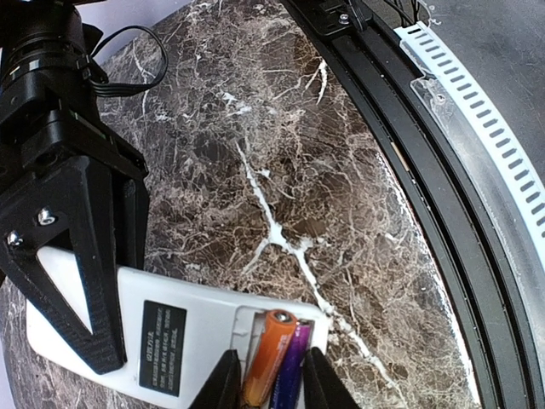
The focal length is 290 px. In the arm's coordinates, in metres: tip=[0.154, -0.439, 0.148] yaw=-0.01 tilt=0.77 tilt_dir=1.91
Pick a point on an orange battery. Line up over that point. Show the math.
Orange battery: at (281, 324)
Spot straight below the gripper: (272, 360)
Error right in the image ≈ 0.005 m
Error up in the image ≈ 0.014 m
Image right, in the arm's axes = (cos(yaw), sin(yaw)) = (cos(-0.01), sin(-0.01)) = (1.000, -0.010)
Image up, in the arm's axes = (-sin(yaw), cos(yaw)) = (0.010, 1.000)
Move = error right * image right + error up * image up = 0.005 * (1.000, -0.010) + 0.014 * (0.010, 1.000) = (0.005, 0.014) m
Target = tip + move = (0.154, -0.439) + (0.005, 0.014) = (0.159, -0.425) m
Length of the move = sqrt(0.005^2 + 0.014^2) = 0.015 m
Lined up already (within 0.02 m)? 0.015 < 0.02, so yes
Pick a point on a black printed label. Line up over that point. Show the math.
Black printed label: at (163, 327)
Spot straight below the gripper: (272, 360)
Error right in the image ≈ -0.036 m
Error up in the image ≈ 0.011 m
Image right, in the arm's axes = (cos(yaw), sin(yaw)) = (cos(-0.01), sin(-0.01)) = (1.000, -0.010)
Image up, in the arm's axes = (-sin(yaw), cos(yaw)) = (0.010, 1.000)
Move = error right * image right + error up * image up = -0.036 * (1.000, -0.010) + 0.011 * (0.010, 1.000) = (-0.036, 0.011) m
Target = tip + move = (0.154, -0.439) + (-0.036, 0.011) = (0.118, -0.428) m
Length of the move = sqrt((-0.036)^2 + 0.011^2) = 0.038 m
Lined up already (within 0.02 m)? 0.038 >= 0.02, so no
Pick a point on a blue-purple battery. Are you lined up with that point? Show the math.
Blue-purple battery: at (284, 396)
Spot straight below the gripper: (272, 360)
Error right in the image ≈ 0.004 m
Error up in the image ≈ -0.015 m
Image right, in the arm's axes = (cos(yaw), sin(yaw)) = (cos(-0.01), sin(-0.01)) = (1.000, -0.010)
Image up, in the arm's axes = (-sin(yaw), cos(yaw)) = (0.010, 1.000)
Move = error right * image right + error up * image up = 0.004 * (1.000, -0.010) + (-0.015) * (0.010, 1.000) = (0.004, -0.015) m
Target = tip + move = (0.154, -0.439) + (0.004, -0.015) = (0.158, -0.454) m
Length of the move = sqrt(0.004^2 + (-0.015)^2) = 0.016 m
Lined up (within 0.02 m)? 0.016 < 0.02, so yes
